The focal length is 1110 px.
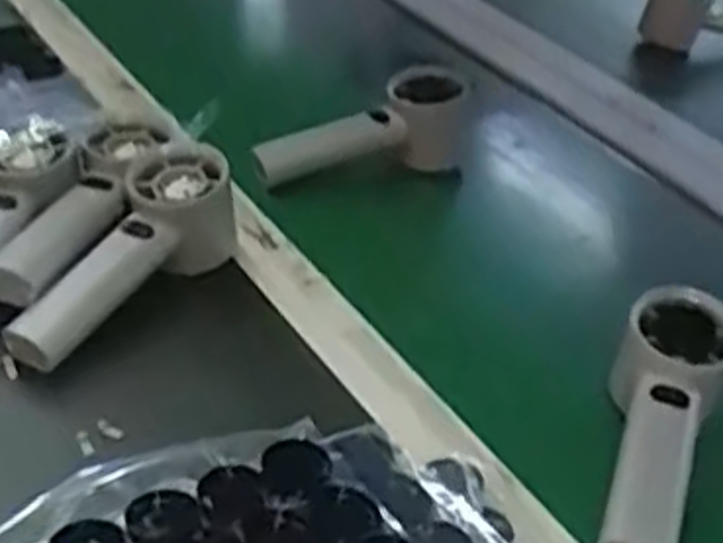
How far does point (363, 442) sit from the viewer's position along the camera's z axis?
519 millimetres

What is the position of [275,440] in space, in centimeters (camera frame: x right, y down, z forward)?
(-3.8, 7.4, 48.8)

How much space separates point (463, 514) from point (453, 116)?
40.2cm

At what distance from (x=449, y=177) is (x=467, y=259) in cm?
8.3

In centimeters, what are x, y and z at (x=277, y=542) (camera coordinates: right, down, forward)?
(-3.4, 10.9, 44.7)

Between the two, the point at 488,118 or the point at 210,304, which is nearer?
the point at 210,304

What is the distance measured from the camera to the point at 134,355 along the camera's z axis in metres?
0.616

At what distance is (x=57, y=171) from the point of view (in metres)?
0.654

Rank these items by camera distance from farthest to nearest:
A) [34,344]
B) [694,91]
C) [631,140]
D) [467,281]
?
[694,91]
[631,140]
[467,281]
[34,344]

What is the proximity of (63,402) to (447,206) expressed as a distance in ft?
1.184

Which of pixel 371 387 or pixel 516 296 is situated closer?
pixel 371 387

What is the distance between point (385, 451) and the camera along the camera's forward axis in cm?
51.3

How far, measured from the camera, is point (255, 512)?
0.460 metres

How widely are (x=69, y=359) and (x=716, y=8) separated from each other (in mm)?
791

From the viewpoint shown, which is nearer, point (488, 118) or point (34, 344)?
point (34, 344)

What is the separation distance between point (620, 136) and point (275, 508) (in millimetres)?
634

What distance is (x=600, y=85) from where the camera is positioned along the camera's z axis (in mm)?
981

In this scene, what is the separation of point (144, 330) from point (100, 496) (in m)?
0.181

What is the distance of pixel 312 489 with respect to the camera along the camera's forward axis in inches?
18.67

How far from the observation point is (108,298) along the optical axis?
0.607 meters

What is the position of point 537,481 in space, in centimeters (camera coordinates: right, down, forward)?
(16.8, 19.9, 105.1)

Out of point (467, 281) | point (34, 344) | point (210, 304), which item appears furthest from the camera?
point (467, 281)

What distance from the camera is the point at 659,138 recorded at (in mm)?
1005
